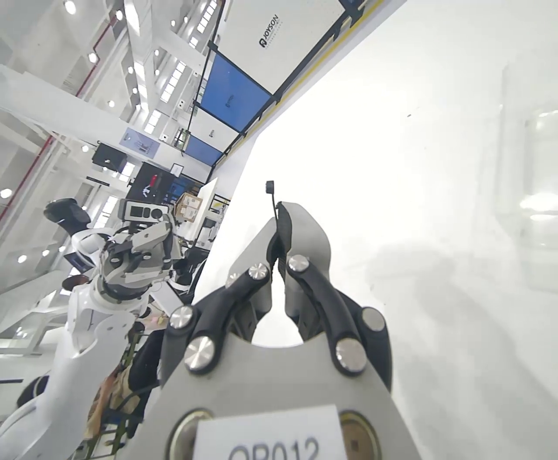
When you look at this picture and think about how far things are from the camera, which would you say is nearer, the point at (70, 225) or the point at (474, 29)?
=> the point at (474, 29)
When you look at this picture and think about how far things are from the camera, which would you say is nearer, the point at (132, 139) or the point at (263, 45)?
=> the point at (263, 45)
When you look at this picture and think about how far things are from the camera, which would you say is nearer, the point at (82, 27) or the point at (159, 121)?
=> the point at (82, 27)
